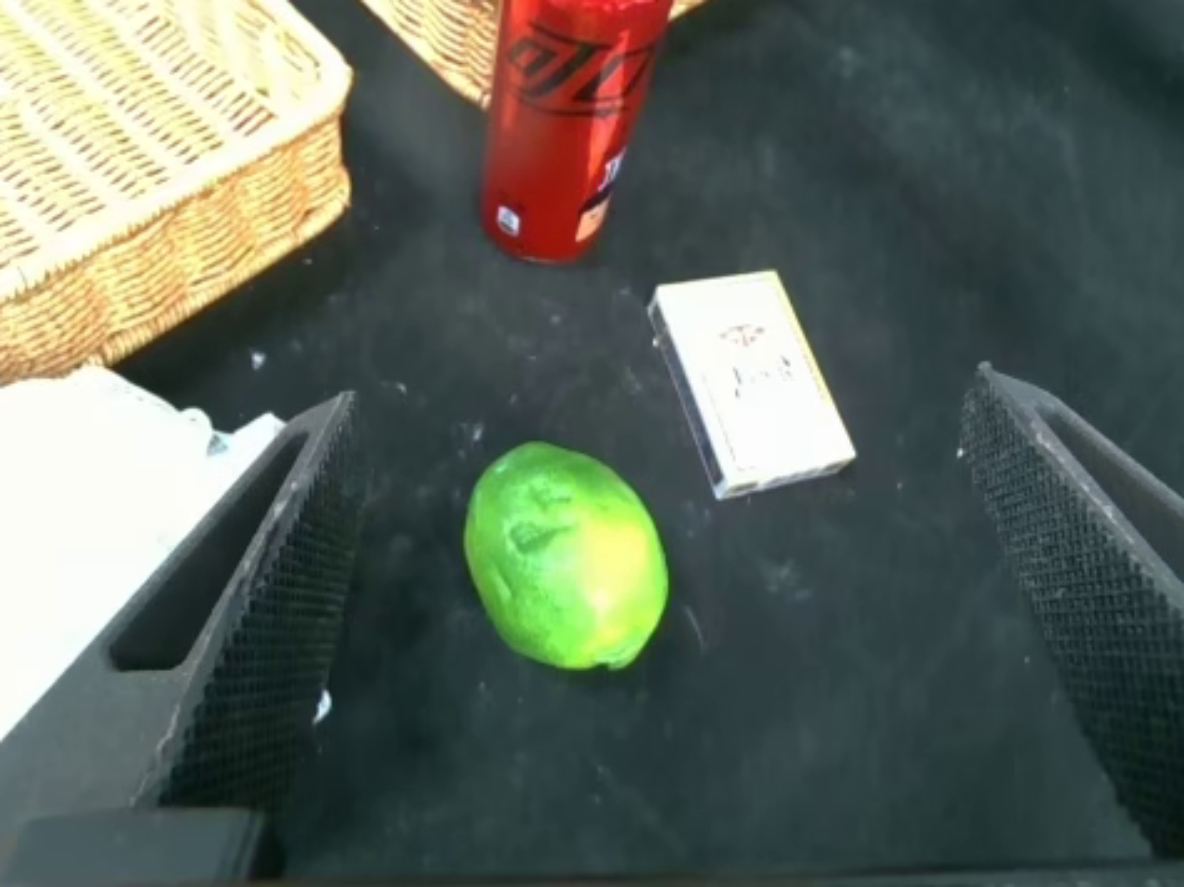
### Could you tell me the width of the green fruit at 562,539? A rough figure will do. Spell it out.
seven centimetres

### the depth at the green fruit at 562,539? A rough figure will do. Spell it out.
twenty-six centimetres

